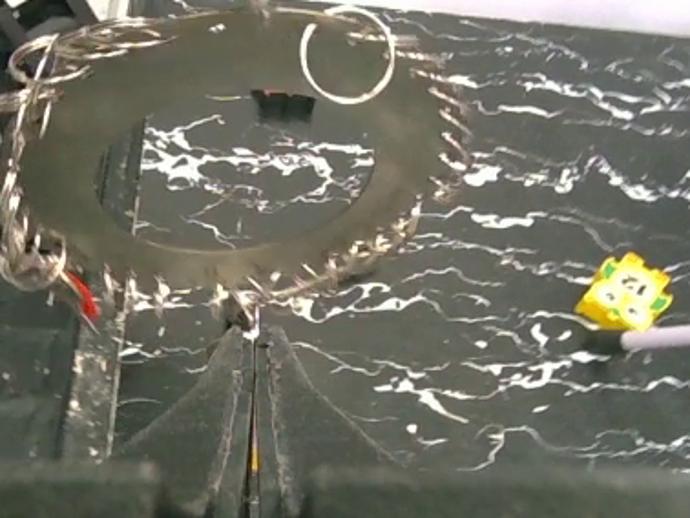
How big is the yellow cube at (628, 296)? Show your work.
Real size ≈ 5.4 cm
Opposite edges: (596, 277), (660, 316)
Size in the image = √((660 - 596)² + (316 - 277)²) = 75 px
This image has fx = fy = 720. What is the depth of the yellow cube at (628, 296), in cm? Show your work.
Depth = focal length × real size / size in the image = 720 × 5.4 / 75 = 51.8 cm
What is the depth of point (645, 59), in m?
0.763
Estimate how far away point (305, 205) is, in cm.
58.3
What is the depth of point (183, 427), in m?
0.091
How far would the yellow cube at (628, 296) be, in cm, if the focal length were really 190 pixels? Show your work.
Depth = focal length × real size / size in the image = 190 × 5.4 / 75 = 13.7 cm
